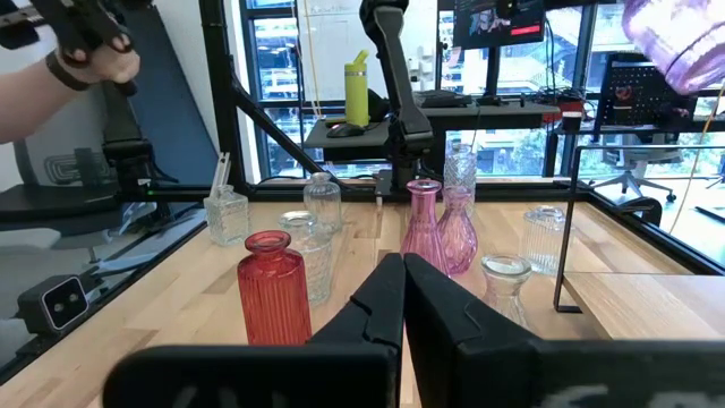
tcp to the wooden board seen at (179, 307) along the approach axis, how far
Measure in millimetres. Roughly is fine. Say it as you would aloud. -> two hundred sixty-two millimetres
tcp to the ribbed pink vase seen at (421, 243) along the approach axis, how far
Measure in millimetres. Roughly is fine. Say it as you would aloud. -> two hundred forty-nine millimetres
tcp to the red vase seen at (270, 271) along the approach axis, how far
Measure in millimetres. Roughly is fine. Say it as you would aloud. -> one hundred forty-three millimetres
